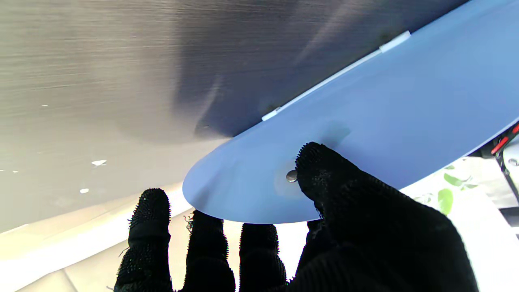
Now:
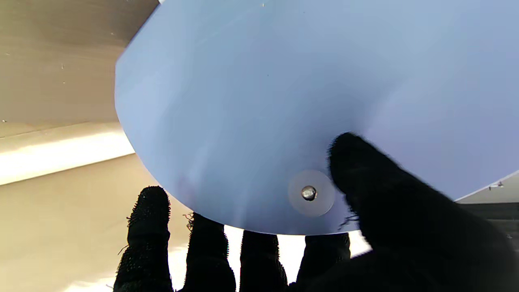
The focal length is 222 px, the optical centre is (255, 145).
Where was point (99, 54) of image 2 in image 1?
[175, 158]
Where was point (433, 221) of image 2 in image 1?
on the gripper
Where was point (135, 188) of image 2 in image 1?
hidden
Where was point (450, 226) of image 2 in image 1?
on the gripper
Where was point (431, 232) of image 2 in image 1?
on the gripper
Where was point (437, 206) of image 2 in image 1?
on the gripper
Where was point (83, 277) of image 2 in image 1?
out of view
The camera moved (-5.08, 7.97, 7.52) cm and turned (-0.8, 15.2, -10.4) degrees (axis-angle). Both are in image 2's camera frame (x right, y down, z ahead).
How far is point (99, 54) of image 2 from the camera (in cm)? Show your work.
Same point in image 1: (175, 158)
Lens distortion: small
With the camera's turn undone = (175, 158) rotated by (0.8, -15.2, 10.4) degrees = (99, 134)
Shift in y = 134 - 54 = 80 px
Pixels from centre = 134 - 145 = -11 px
Depth = (focal length * move down - pixels from centre * move ahead) / shift = (222 * 7.97 - (-11) * 7.52) / 80 = (1769.34 - (-82.72)) / 80 = 1852.06 / 80 = 23.2 cm
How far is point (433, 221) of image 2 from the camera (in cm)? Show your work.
Same point in image 1: it moves with the camera, so can't triangulate
Depth ≈ 5.4 cm
